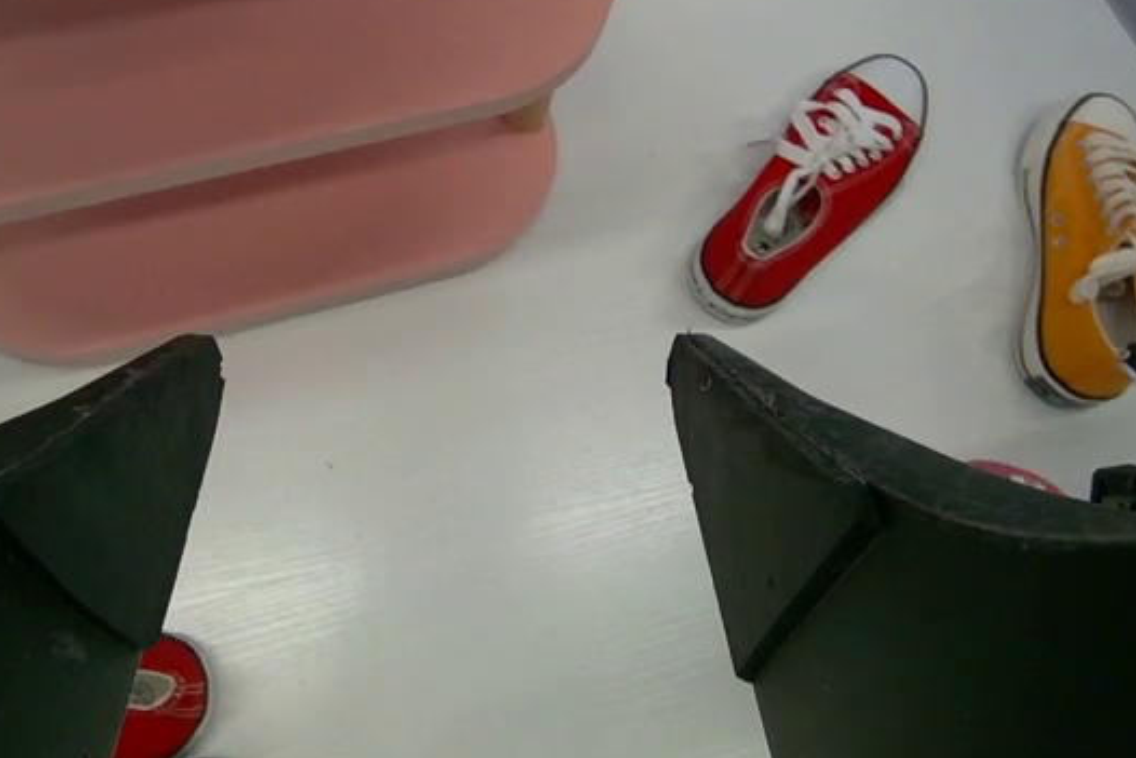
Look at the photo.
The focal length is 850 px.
1. Find the true width of the red sneaker at 852,137. (in centimeters) A rough figure will do.
8 cm
